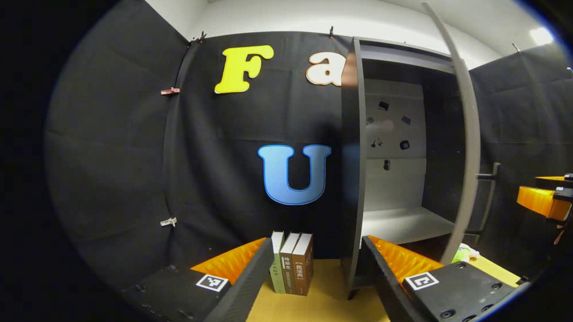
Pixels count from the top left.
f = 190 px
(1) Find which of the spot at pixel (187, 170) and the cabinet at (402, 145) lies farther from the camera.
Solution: spot at pixel (187, 170)
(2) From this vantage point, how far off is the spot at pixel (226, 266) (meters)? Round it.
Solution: 0.10
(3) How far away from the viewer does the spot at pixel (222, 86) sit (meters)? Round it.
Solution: 0.79
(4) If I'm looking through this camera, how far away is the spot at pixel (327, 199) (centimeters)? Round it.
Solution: 83
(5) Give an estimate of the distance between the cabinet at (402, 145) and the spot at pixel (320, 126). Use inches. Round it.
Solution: 15
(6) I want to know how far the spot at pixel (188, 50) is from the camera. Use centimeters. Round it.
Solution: 75
